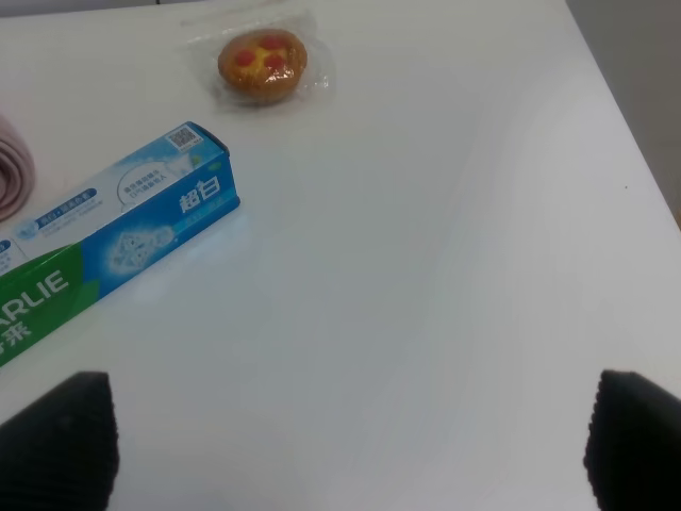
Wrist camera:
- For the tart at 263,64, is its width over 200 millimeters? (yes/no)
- No
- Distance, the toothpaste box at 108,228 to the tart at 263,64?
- Approximately 199 millimeters
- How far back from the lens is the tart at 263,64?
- Approximately 518 millimeters
